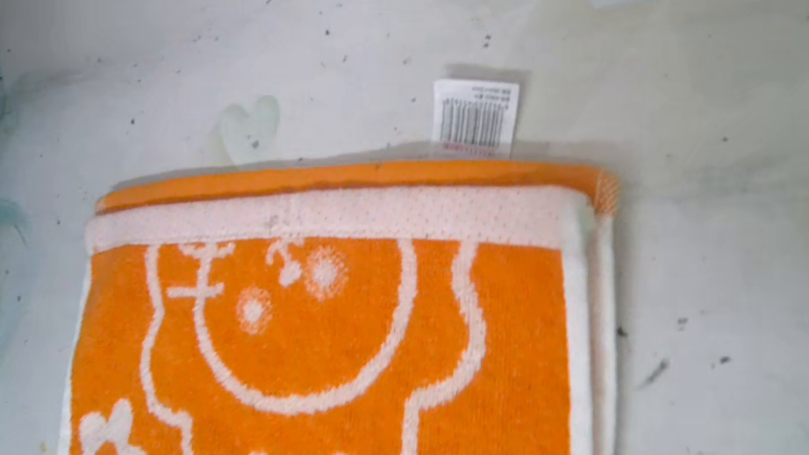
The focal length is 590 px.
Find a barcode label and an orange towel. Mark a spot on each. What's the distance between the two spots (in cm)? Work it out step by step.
Barcode label: at (475, 108), depth ~ 19.9 cm
Orange towel: at (340, 397), depth ~ 21.6 cm
Difference in the image plane ~ 10.5 cm
Depth difference = 21.6 - 19.9 = 1.7 cm
Straight-line distance = sqrt(difference in the image plane**2 + depth difference**2) = sqrt(10.5**2 + 1.7**2) = 10.6 cm
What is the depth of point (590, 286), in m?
0.174
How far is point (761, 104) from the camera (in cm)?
16.0
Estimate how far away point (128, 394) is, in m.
0.272
